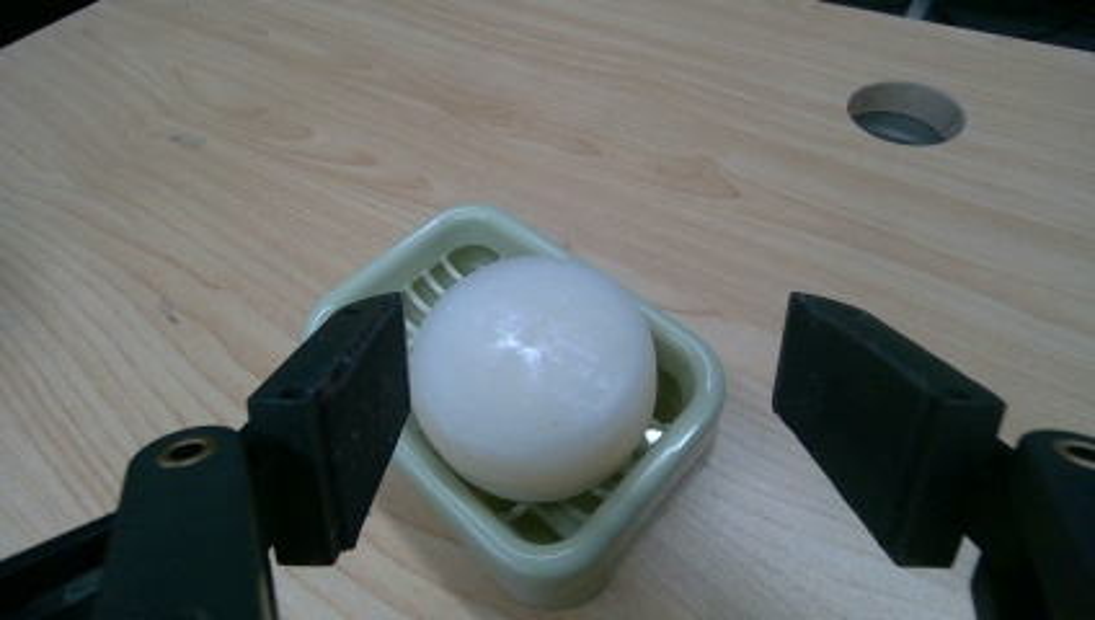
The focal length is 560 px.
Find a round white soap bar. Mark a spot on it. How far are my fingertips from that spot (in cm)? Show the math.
Where the fingertips would meet: at (591, 342), depth ≈ 11.2 cm
Round white soap bar: at (533, 370), depth ≈ 13.8 cm
Forward = object depth - fingertip depth = 13.8 - 11.2 = 2.6 cm
Right of the fingertips ≈ -1.2 cm
Down from the fingertips ≈ 0.8 cm
Distance = sqrt(forward^2 + right^2 + down^2) = sqrt(2.6^2 + (-1.2)^2 + 0.8^2) = 3.0 cm
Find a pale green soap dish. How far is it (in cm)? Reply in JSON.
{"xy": [548, 546], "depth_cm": 13.5}
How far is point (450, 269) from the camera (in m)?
0.210
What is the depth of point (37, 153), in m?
0.319
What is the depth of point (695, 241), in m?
0.228
